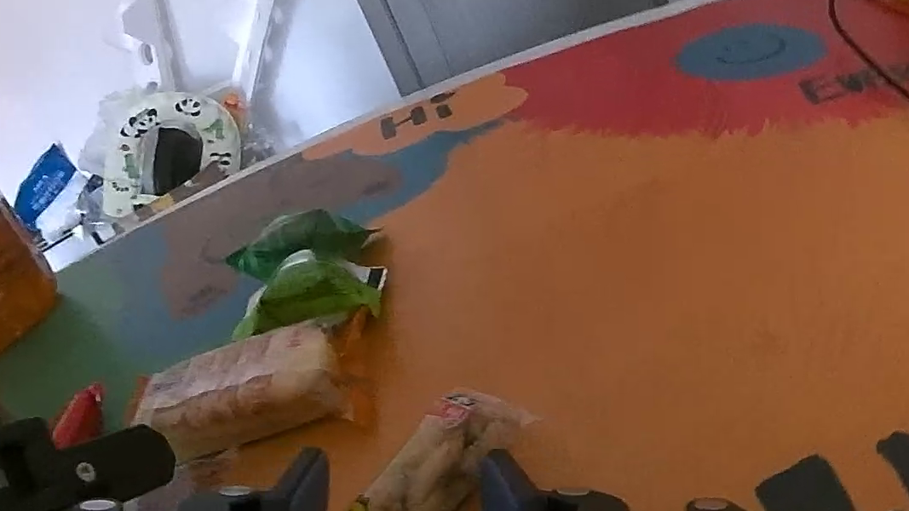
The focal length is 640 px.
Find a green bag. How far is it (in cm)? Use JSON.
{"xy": [323, 232], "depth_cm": 26.9}
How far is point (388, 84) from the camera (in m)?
1.800
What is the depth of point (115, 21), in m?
1.607
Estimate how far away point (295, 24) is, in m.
1.675
